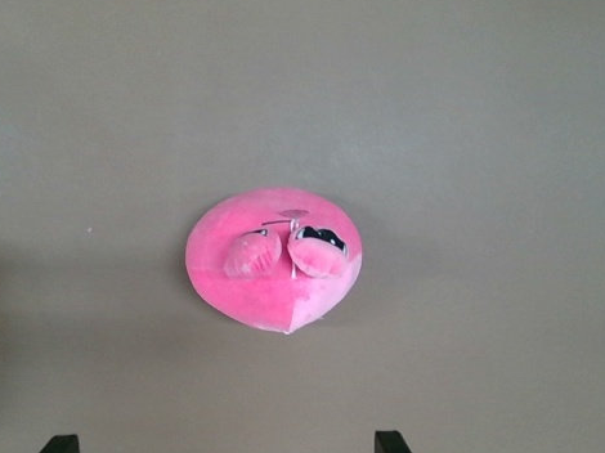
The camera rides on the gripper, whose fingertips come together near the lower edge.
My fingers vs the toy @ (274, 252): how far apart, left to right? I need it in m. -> Right by 0.025 meters
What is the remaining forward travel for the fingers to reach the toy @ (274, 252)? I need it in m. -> 0.284 meters
